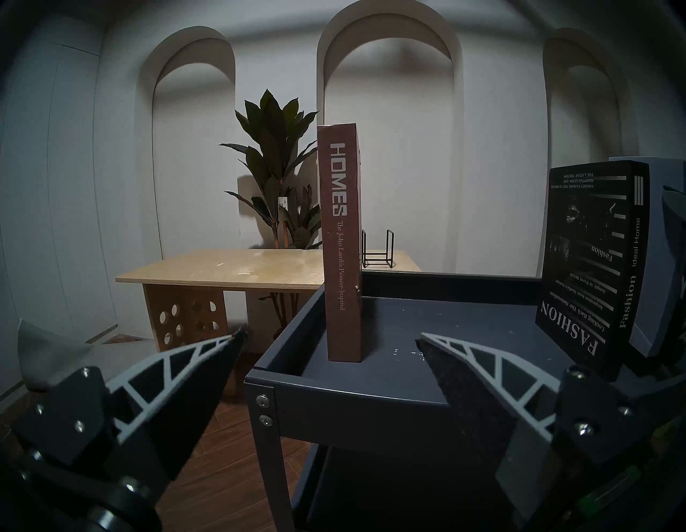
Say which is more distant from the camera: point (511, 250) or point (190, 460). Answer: Point (511, 250).
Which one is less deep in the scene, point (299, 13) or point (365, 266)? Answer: Should be point (365, 266).
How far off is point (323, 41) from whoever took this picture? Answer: Close to 134 cm.
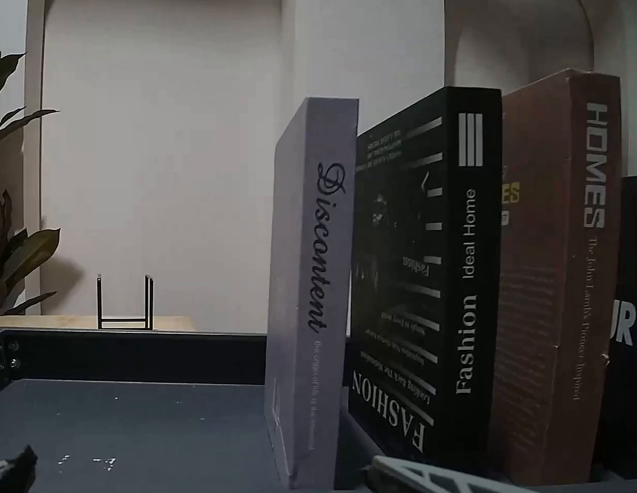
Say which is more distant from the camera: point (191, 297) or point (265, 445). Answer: Point (191, 297).
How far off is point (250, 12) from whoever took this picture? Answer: Close to 172 cm.
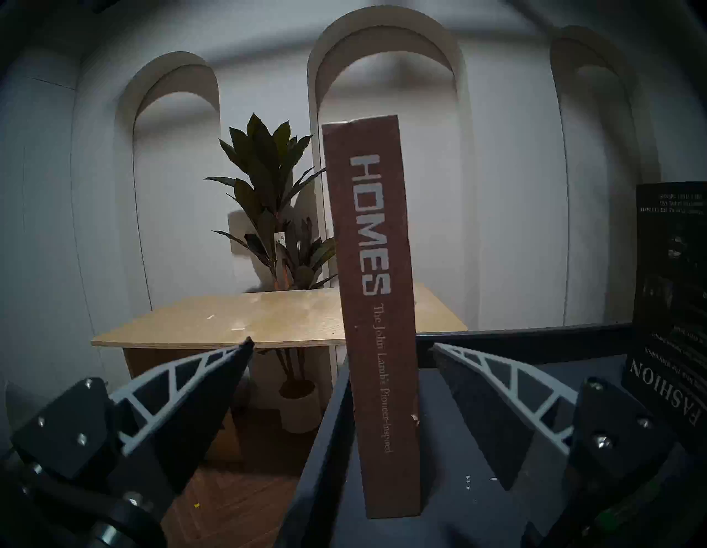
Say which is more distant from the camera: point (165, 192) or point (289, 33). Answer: Point (165, 192).
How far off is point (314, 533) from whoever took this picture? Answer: Close to 14 cm.
